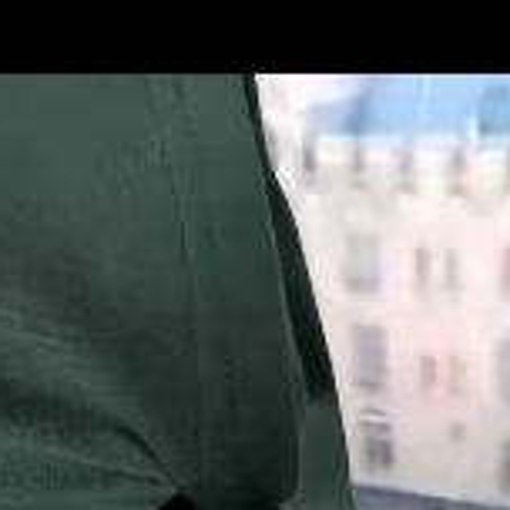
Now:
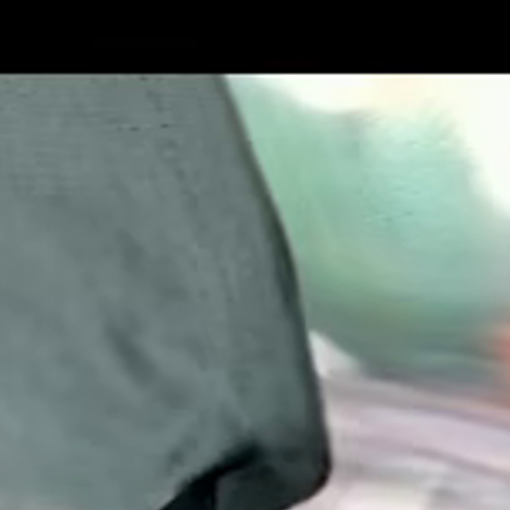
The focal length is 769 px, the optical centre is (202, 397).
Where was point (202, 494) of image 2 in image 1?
on the gripper
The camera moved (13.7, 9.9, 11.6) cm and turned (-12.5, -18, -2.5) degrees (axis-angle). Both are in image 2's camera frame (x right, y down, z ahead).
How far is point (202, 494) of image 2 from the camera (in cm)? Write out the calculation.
Same point in image 1: it moves with the camera, so can't triangulate
Depth by eye ≈ 15.4 cm
